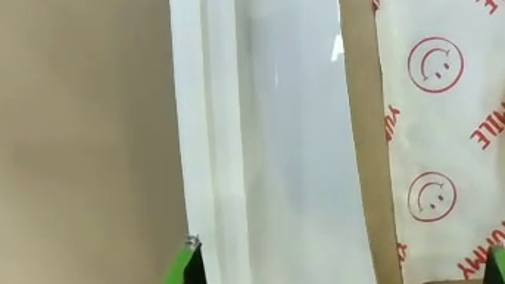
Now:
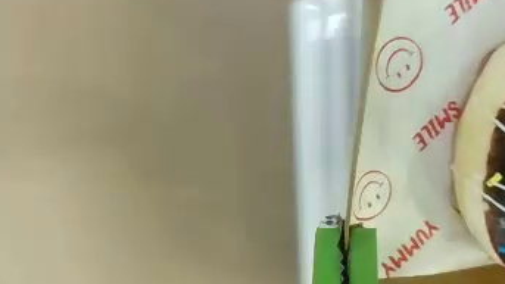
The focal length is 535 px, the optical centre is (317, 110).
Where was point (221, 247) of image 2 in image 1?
[122, 266]
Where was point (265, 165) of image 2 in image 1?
[162, 165]
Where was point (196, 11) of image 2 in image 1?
out of view
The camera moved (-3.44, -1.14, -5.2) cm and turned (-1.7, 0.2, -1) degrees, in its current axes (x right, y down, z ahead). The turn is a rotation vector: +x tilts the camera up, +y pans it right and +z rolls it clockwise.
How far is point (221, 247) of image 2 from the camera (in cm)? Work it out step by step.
In image 1: (122, 266)
Lens distortion: too large to triangulate
Estimated depth: about 25.8 cm
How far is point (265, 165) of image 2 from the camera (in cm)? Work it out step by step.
In image 1: (162, 165)
Lens distortion: small
Corrected for the turn = (162, 165) rotated by (1.7, -0.2, 1) degrees = (160, 146)
Shift in x = 160 - 265 = -105 px
Pixels from centre = 160 - 317 = -157 px
Depth = (focal length * move right - pixels from centre * move ahead) / shift = (535 * (-3.44) - (-157) * (-5.2)) / (-105) = (-1840.4 - 816.4) / (-105) = -2656.8 / (-105) = 25.3 cm
